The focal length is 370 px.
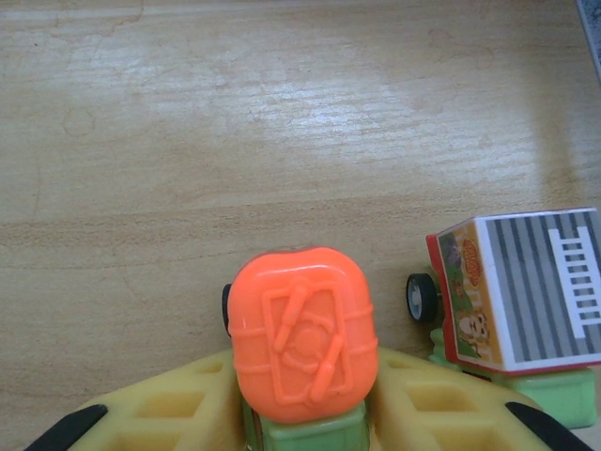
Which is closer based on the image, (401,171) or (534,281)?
(534,281)

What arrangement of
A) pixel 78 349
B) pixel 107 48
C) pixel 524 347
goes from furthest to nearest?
pixel 107 48
pixel 78 349
pixel 524 347

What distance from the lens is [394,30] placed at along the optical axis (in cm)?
12.2

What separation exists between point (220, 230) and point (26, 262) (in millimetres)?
54

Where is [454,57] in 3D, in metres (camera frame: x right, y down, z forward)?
(0.051, -0.056, 0.121)

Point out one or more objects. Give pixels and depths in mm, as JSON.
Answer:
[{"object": "shelf", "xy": [282, 141], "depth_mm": 111}]

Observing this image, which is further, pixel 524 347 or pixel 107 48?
pixel 107 48

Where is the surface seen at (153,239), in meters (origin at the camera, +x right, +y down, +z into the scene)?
(-0.042, 0.004, 0.103)

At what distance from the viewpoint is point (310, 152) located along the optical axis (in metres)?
0.111

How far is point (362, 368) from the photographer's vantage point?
6.6 centimetres

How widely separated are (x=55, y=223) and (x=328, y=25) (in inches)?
4.10

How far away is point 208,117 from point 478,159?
0.084 m

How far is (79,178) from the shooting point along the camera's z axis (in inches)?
4.18

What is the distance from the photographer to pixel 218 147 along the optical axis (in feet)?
0.361

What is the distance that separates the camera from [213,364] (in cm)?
8.1

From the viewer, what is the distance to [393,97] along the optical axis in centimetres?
11.6

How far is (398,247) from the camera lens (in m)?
0.105

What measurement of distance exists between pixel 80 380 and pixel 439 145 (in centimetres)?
12.1
